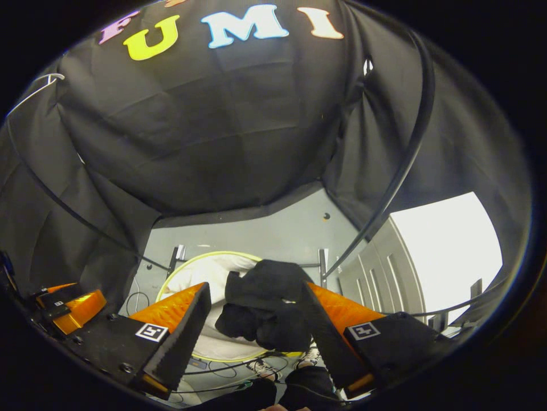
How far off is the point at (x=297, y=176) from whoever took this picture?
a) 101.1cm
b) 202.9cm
a) 101.1cm

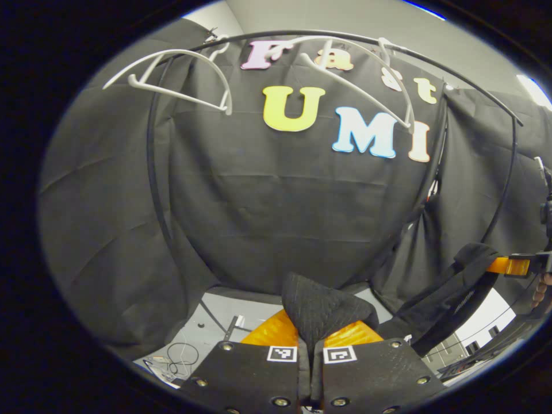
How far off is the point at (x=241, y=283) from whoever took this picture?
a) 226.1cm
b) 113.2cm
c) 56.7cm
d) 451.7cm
b) 113.2cm

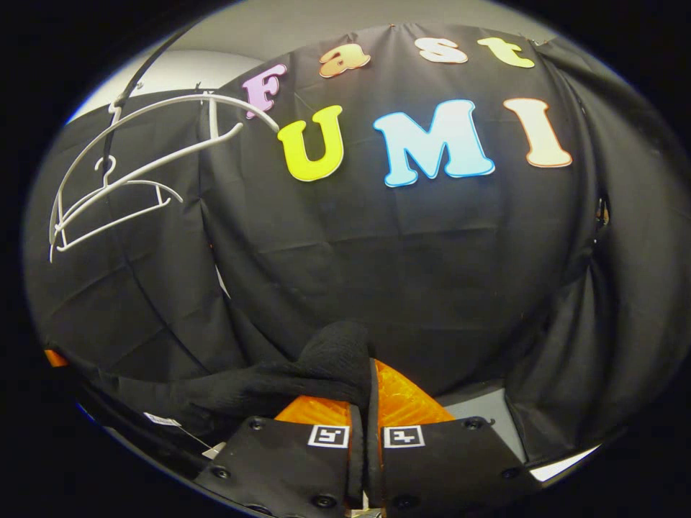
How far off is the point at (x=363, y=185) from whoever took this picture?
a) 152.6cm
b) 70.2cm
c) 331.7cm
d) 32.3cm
b) 70.2cm

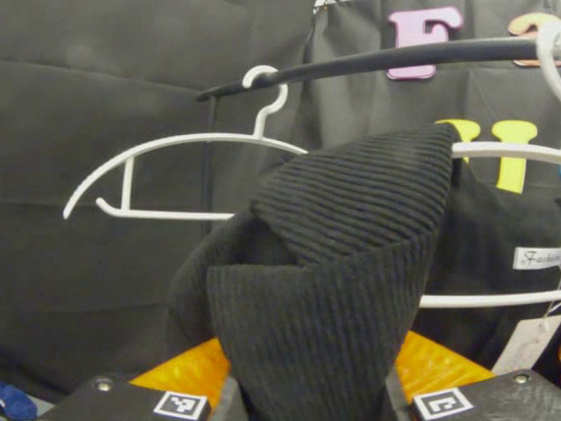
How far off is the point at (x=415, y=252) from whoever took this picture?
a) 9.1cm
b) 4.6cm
a) 9.1cm

